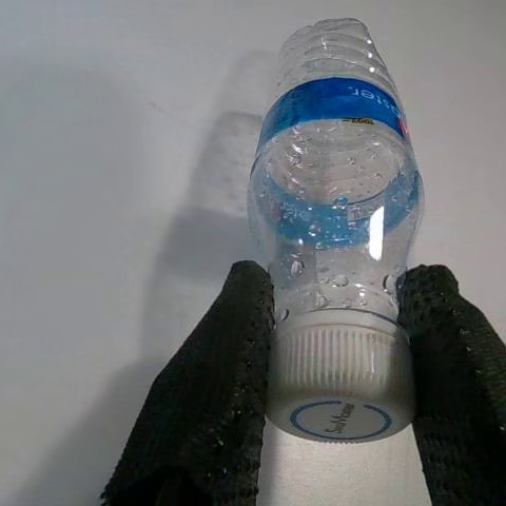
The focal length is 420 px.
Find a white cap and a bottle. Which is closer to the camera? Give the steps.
White cap: pixel (341, 363), depth ~ 7.7 cm
Bottle: pixel (336, 183), depth ~ 10.9 cm
Comparison: 7.7 < 10.9
Answer: white cap
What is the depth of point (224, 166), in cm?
18.1
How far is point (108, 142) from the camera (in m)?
0.164
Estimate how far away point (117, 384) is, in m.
0.118
